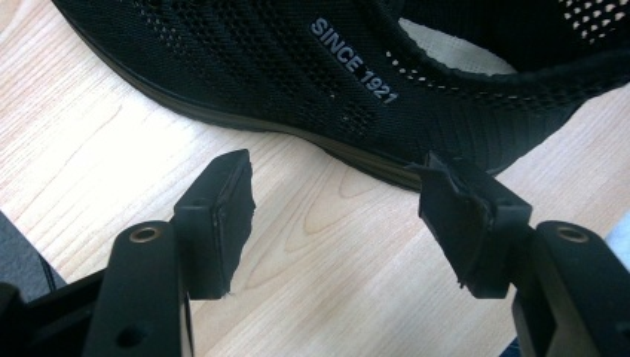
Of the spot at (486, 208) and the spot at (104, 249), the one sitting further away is the spot at (104, 249).
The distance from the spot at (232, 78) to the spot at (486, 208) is 12.7 cm.
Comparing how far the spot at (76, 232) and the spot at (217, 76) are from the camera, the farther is the spot at (76, 232).
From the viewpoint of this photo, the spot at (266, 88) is 15.5 cm away.
